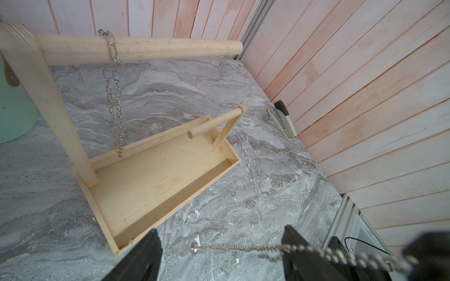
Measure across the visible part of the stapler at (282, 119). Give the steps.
True size ≈ 13.3 cm
Endpoints: (274, 106), (293, 137)
Apparent size = √((293 − 274)² + (137 − 106)²) = 36 px
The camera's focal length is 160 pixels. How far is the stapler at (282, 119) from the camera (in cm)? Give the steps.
Depth = focal length × true size ÷ apparent size = 160 × 13.3 ÷ 36 = 59.1 cm
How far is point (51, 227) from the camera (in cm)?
23.3
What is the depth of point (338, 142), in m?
0.595
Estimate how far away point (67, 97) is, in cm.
32.7
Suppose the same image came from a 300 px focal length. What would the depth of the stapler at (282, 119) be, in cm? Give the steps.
Depth = focal length × true size ÷ apparent size = 300 × 13.3 ÷ 36 = 110.8 cm
